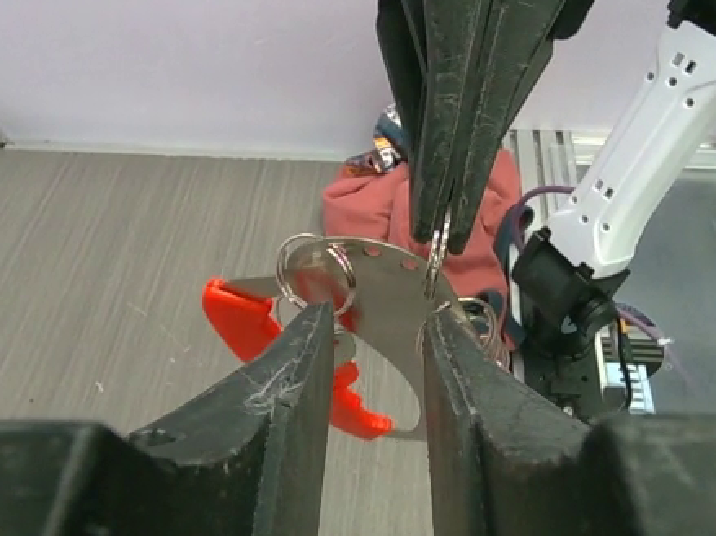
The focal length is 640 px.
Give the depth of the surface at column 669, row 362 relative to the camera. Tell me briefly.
Around 612 mm.
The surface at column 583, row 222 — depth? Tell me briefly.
495 mm from the camera.
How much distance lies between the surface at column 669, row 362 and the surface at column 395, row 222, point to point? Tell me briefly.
That's roughly 304 mm.
